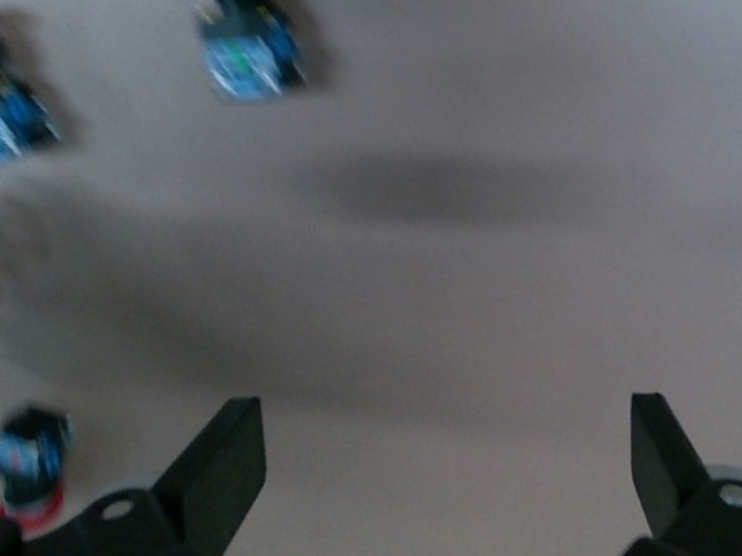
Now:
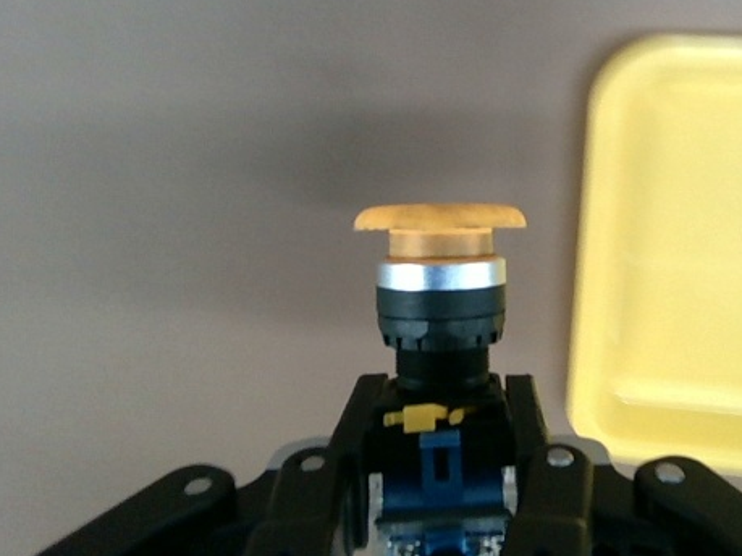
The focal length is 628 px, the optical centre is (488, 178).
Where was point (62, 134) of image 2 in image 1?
[324, 294]
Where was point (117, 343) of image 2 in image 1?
[334, 507]
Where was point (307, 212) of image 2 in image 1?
[587, 390]
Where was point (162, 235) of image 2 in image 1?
[413, 402]
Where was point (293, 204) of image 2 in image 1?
[572, 381]
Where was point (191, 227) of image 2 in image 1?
[448, 396]
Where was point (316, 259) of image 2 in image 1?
[585, 439]
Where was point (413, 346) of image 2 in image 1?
moved
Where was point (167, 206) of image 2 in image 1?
[425, 373]
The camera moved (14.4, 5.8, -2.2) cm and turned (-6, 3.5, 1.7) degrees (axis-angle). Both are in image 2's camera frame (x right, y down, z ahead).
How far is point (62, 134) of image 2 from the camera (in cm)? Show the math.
In image 1: (324, 294)
Lens distortion: small
Corrected for the turn = (324, 294) rotated by (6, -3.5, -1.7) degrees = (288, 234)
Shift in x = 288 - 62 = 226 px
Pixels from centre = 288 - 488 = -200 px
Depth = (focal length · move right - pixels from centre · move ahead) / shift = (628 · 14.4 - (-200) · (-2.2)) / 226 = (9043.2 - 440) / 226 = 8603.2 / 226 = 38.1 cm
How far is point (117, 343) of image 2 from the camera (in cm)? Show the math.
In image 1: (334, 507)
Lens distortion: small
Corrected for the turn = (334, 507) rotated by (6, -3.5, -1.7) degrees = (310, 436)
Shift in x = 310 - 117 = 193 px
Pixels from centre = 310 - 488 = -178 px
Depth = (focal length · move right - pixels from centre · move ahead) / shift = (628 · 14.4 - (-178) · (-2.2)) / 193 = (9043.2 - 391.6) / 193 = 8651.6 / 193 = 44.8 cm
